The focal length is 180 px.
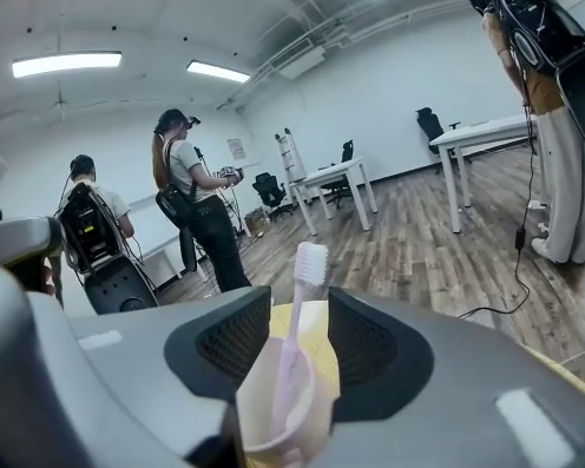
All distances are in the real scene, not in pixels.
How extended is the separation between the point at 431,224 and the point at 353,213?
113.1 centimetres

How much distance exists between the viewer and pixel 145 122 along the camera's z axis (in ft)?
7.576

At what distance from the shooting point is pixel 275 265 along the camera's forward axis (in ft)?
6.535

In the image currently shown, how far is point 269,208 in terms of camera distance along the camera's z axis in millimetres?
4476

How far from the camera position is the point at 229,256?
1.198 m

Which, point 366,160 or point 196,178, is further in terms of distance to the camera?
point 366,160

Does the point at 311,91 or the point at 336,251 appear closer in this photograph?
the point at 336,251

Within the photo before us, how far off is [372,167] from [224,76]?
316.0 cm

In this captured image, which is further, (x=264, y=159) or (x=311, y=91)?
(x=264, y=159)

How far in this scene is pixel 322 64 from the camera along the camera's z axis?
101.89 inches

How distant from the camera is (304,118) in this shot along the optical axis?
11.110 ft

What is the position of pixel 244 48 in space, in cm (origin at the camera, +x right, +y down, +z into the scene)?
(-91.0, -320.4, 209.2)

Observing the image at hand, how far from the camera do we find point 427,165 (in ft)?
8.726

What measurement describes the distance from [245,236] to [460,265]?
11.301 ft

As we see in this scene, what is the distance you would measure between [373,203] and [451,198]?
1100 millimetres

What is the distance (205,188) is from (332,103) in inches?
129.65

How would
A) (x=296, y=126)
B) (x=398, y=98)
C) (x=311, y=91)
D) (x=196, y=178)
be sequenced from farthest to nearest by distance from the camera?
(x=296, y=126), (x=311, y=91), (x=398, y=98), (x=196, y=178)

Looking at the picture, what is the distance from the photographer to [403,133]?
259.9 centimetres

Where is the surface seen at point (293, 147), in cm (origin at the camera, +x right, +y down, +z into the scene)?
(0.1, -197.4, 378.8)

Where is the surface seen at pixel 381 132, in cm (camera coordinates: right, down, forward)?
(169.7, -188.4, 279.4)

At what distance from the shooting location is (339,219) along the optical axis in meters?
2.458

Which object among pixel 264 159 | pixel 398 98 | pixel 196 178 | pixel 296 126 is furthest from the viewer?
pixel 264 159

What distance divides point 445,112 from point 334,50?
2450mm
